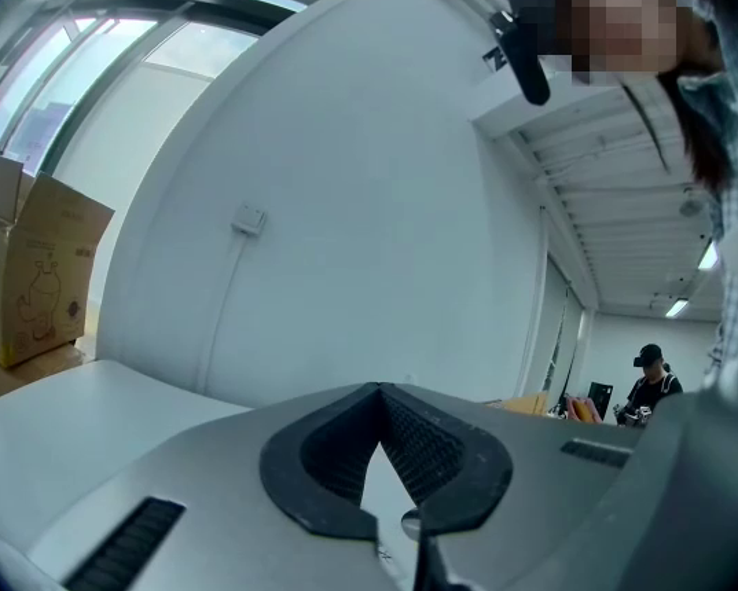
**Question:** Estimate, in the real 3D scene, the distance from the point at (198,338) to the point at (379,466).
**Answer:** Roughly 587 mm

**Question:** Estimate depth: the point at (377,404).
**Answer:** Roughly 100 mm

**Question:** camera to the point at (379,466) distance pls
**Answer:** Roughly 413 mm

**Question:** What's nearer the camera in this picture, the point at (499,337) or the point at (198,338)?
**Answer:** The point at (198,338)

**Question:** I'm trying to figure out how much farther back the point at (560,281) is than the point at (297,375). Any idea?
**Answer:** Roughly 1683 mm

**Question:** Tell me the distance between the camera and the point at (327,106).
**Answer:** Roughly 604 mm

